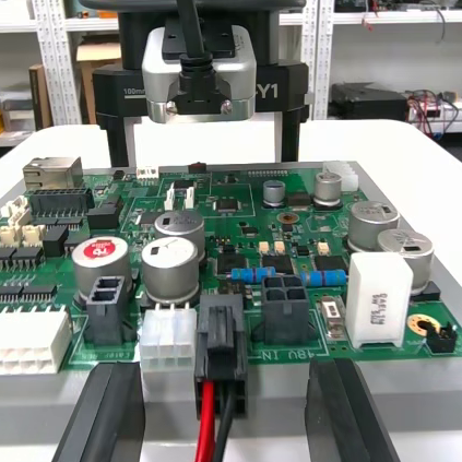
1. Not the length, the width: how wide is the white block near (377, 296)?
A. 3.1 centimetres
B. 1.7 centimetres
B
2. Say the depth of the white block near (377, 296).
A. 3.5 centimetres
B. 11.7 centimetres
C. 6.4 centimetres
B
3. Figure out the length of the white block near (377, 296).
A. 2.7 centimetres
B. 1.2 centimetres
A
